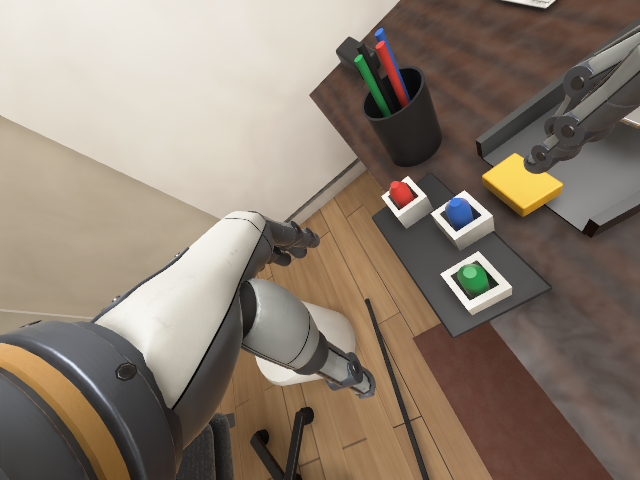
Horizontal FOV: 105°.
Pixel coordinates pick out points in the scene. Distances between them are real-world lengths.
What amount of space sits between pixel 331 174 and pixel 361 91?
0.77 m

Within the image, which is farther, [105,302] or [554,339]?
[105,302]

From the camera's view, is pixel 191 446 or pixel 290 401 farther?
pixel 290 401

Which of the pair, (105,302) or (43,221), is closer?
(43,221)

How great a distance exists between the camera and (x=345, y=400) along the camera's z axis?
1124mm

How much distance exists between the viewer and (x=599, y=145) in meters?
0.31

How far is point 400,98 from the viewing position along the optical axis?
36.9 centimetres

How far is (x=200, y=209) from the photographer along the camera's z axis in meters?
1.28

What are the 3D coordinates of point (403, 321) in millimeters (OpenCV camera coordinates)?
(374, 366, 1100)

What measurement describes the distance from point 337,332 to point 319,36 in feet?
3.85

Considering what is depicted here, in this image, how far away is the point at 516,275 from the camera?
1.011 feet

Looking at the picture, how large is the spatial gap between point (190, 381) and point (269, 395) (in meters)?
1.57

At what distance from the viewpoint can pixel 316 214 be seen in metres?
1.66

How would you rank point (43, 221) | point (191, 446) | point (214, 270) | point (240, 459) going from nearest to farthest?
point (214, 270)
point (191, 446)
point (43, 221)
point (240, 459)

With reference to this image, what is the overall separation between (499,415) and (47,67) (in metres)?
1.80

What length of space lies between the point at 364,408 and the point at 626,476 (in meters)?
0.99

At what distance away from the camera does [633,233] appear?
27.1 centimetres

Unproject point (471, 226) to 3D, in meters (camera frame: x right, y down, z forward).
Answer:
(0.195, -0.017, 0.315)

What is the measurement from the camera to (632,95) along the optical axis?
0.291ft

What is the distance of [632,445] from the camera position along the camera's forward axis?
0.739 ft

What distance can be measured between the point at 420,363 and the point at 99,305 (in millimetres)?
2038

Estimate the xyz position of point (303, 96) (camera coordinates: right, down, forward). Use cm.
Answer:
(-7.0, -60.9, 104.0)

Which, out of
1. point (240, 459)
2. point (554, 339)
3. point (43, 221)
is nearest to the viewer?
point (554, 339)
